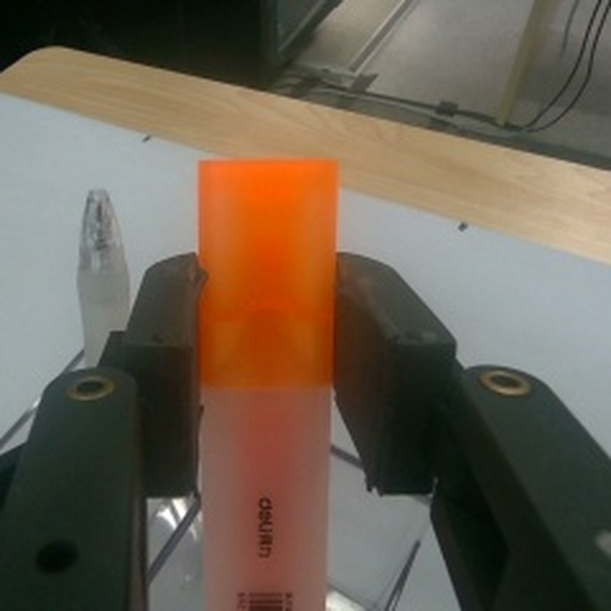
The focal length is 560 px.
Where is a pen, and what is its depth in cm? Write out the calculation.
Location: (100, 268)
Edges: (77, 277), (128, 277)
Span in the image = 128 - 77 = 51 px
True span ≈ 1.1 cm
Distance = focal length · true span / span in the image = 560 · 1.1 / 51 = 12.1 cm
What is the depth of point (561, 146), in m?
1.372
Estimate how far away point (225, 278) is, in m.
0.097
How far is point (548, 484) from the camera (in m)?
0.055
